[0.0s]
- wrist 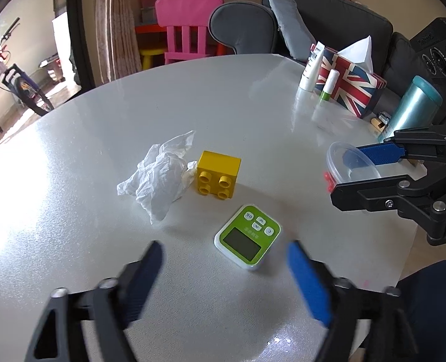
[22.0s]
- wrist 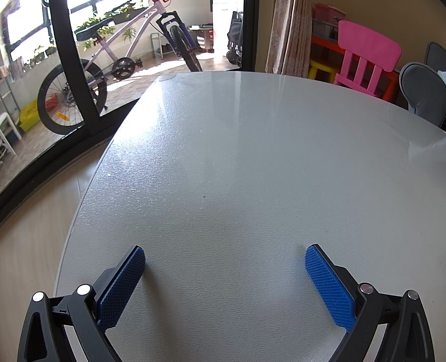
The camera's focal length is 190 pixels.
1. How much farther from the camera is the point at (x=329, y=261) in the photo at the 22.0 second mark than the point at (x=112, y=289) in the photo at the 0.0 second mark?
2.5 cm
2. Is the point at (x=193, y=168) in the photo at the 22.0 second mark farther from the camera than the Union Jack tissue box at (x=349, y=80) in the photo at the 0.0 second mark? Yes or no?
no
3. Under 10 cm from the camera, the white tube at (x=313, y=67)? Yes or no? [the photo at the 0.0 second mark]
no
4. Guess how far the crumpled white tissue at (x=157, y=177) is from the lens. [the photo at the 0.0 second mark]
around 13.5 cm
